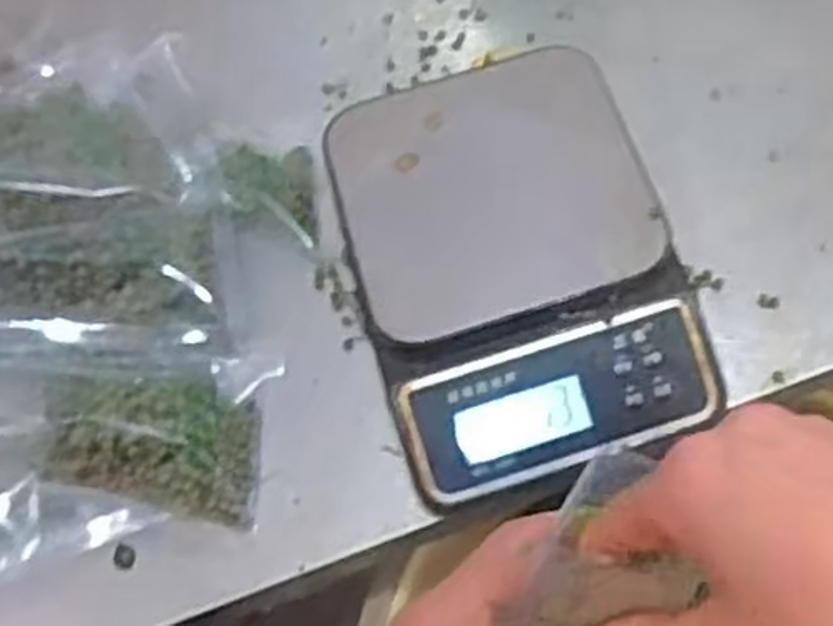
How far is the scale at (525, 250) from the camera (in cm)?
52.9
